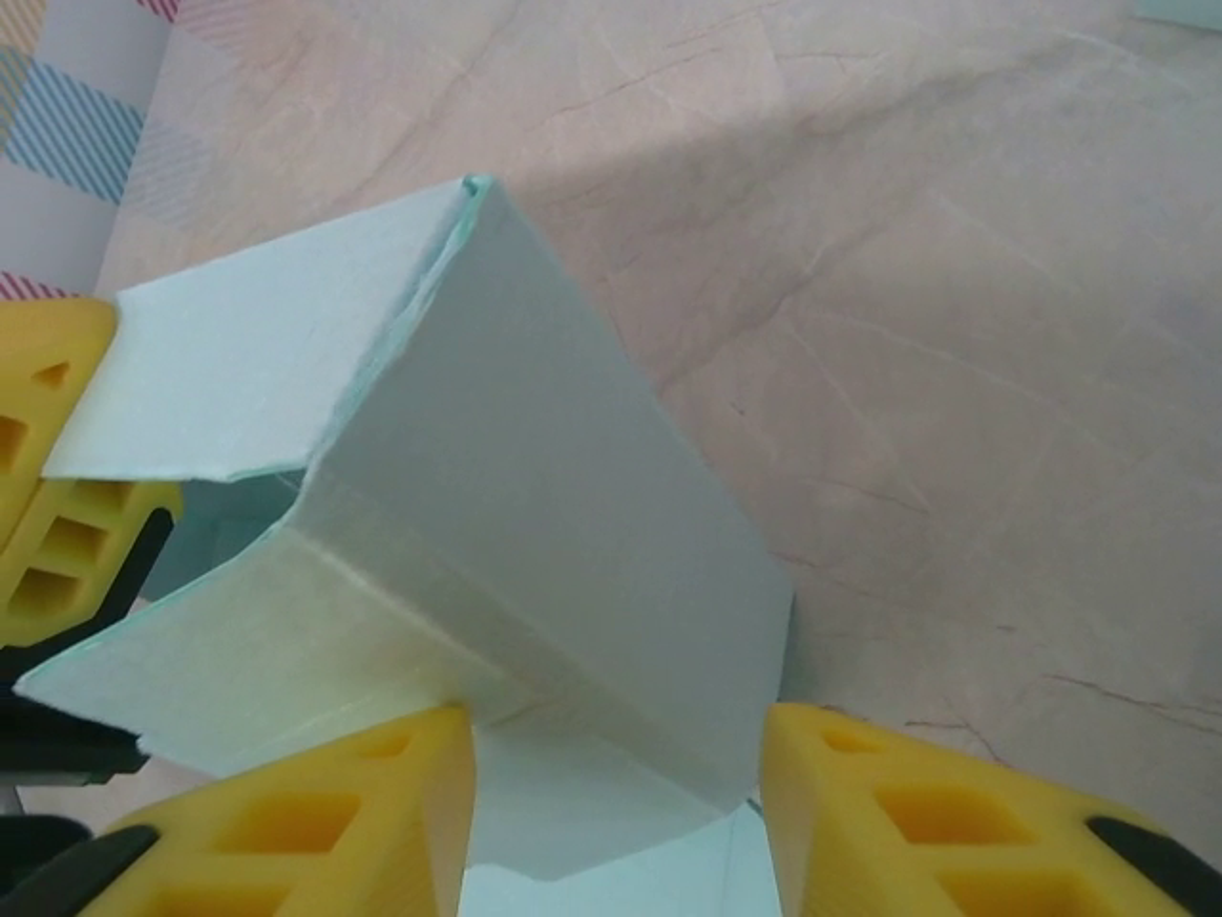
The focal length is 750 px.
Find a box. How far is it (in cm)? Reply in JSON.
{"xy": [516, 497], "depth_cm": 8.4}
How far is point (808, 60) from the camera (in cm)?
17.2
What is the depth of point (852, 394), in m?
0.148
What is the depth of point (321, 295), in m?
0.090
